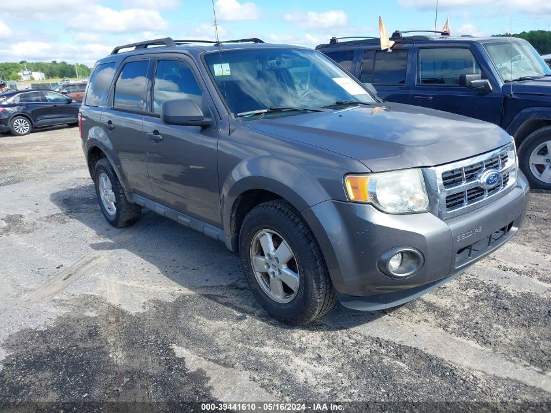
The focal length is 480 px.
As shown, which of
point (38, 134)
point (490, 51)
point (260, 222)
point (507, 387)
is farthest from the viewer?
point (38, 134)

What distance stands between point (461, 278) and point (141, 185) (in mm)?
3054

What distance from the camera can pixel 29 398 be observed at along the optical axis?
2745 mm

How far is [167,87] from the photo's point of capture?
421cm

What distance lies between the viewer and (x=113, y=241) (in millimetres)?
5243

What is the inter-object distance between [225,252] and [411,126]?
7.42ft

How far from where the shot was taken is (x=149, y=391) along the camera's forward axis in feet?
8.96

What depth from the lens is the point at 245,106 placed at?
3.64 meters

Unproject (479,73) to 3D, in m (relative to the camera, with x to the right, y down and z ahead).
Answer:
(2.71, -1.77, 6.36)

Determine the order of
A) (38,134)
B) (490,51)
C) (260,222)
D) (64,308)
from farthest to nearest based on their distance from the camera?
(38,134), (490,51), (64,308), (260,222)

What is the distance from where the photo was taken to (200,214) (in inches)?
157

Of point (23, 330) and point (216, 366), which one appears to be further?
point (23, 330)

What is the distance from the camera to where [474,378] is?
106 inches

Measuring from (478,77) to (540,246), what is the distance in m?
2.70

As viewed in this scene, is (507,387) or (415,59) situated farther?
(415,59)

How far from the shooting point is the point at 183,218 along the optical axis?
4.24 m

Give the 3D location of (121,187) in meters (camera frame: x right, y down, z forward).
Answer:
(-1.68, -0.21, 5.24)

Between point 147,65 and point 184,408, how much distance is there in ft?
10.4

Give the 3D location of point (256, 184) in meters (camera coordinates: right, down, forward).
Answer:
(-0.12, -0.15, 3.19)

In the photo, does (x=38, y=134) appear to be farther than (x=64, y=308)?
Yes

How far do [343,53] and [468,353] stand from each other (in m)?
5.91

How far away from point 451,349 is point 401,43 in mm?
5320

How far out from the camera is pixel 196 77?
3825 mm
